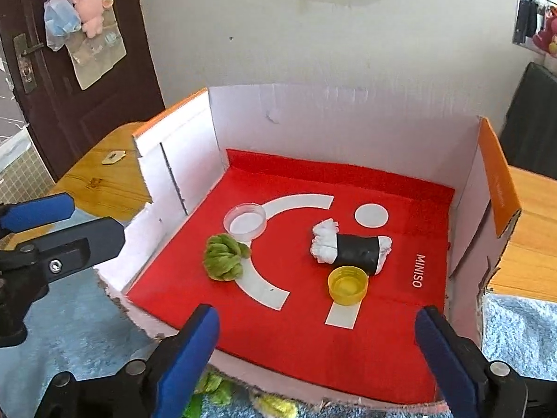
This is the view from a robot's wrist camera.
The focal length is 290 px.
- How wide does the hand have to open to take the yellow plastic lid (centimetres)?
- 3.1 cm
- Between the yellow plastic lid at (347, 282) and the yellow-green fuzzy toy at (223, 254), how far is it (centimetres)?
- 10.0 cm
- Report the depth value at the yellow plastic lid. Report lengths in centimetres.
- 22.3 cm
